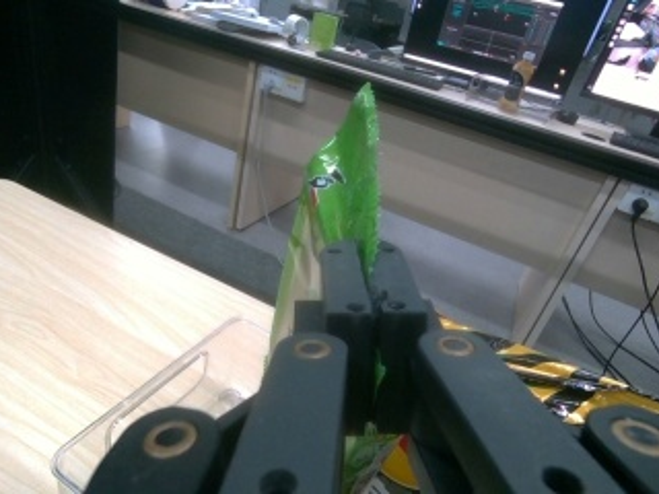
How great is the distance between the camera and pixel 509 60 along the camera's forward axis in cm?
152.1

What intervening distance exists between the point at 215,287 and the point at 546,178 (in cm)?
113.5

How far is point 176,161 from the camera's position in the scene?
88.63 inches

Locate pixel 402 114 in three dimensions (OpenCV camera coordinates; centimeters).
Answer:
(22.4, -40.9, 138.6)

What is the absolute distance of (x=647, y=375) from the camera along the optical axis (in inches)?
62.71

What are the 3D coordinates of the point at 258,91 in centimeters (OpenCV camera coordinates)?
(-24.5, -53.4, 152.9)

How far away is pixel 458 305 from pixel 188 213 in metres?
1.141

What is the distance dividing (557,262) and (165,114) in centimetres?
148.8

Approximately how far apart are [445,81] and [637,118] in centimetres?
63.7

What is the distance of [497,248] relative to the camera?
4.714ft

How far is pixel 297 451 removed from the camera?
51 mm

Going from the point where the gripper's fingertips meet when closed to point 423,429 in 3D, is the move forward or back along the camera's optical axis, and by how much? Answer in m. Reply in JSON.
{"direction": "back", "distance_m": 0.038}

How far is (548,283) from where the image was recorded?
1423 millimetres

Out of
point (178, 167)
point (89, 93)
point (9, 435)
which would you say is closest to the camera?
point (9, 435)

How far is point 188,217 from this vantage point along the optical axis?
180.5cm

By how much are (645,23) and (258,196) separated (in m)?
1.377

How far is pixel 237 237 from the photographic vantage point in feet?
5.754

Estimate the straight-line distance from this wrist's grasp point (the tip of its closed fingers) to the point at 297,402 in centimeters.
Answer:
5.6

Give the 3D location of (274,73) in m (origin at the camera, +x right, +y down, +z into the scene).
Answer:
(-0.182, -0.579, 1.483)

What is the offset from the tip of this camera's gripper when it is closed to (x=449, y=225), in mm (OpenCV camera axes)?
(384, -77, 1353)

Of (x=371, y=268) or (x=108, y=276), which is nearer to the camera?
(x=371, y=268)

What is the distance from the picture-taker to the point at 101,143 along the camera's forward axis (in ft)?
4.201

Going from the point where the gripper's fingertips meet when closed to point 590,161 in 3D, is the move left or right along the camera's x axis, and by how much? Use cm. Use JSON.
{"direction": "right", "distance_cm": 48.6}

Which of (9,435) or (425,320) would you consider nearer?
(425,320)

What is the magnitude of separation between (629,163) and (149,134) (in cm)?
231.8

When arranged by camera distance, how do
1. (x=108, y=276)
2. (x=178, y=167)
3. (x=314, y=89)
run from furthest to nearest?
1. (x=178, y=167)
2. (x=314, y=89)
3. (x=108, y=276)

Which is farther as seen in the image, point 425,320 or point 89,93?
point 89,93
